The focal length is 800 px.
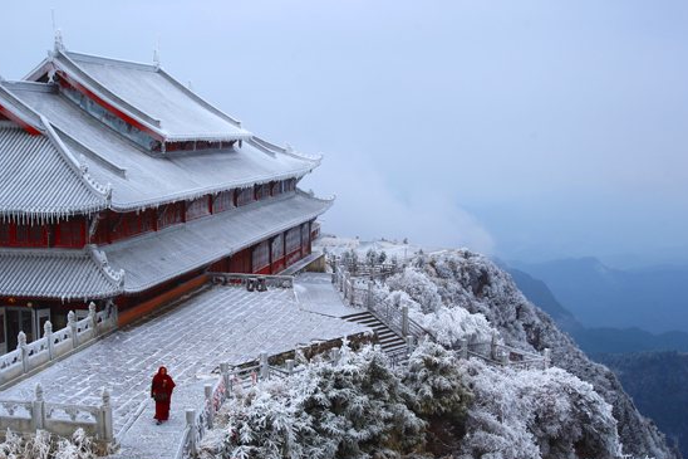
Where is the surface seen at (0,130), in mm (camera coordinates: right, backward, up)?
(-11807, -27640, 3400)

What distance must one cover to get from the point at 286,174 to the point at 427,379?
25639mm

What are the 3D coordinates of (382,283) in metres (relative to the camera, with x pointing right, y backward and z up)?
(1.92, -39.99, -2.71)

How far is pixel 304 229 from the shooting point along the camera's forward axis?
47570 mm

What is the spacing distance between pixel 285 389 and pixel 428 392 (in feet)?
13.0

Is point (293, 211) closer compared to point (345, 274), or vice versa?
point (345, 274)

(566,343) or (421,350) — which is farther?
(566,343)

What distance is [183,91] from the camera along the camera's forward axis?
45.1 m

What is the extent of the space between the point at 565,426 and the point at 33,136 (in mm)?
19663

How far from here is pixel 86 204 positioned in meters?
23.5

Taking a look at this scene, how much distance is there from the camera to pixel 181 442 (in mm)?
14690

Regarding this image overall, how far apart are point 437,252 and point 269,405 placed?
45319mm

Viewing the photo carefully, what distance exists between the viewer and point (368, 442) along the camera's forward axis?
59.0 ft

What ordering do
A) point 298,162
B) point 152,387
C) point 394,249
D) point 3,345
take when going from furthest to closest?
point 394,249 > point 298,162 > point 3,345 > point 152,387

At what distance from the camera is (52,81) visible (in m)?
33.2

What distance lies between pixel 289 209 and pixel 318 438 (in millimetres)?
29667

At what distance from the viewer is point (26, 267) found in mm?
24224

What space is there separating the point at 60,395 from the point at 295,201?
1200 inches

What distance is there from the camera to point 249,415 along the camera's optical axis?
50.1ft

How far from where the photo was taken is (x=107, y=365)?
21.2m

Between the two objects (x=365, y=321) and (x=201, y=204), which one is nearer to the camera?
(x=365, y=321)

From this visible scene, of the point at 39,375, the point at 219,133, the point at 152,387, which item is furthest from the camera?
the point at 219,133

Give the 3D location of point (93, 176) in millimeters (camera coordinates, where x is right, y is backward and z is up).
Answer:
(-7863, -25182, 1647)
